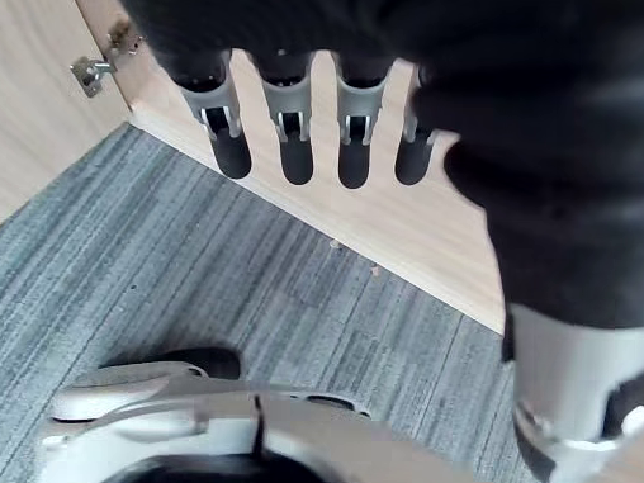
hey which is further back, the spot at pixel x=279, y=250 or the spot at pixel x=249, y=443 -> the spot at pixel x=279, y=250
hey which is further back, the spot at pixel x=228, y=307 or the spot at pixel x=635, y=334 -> the spot at pixel x=228, y=307
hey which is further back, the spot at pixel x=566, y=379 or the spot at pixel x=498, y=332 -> the spot at pixel x=498, y=332
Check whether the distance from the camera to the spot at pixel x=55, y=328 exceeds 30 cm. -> yes
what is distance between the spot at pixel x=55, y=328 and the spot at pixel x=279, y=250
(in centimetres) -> 32.3 cm
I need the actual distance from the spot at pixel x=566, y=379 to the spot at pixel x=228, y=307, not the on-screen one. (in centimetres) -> 56.4 cm
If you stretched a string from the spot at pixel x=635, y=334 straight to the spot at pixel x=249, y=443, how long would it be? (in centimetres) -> 7.3 cm
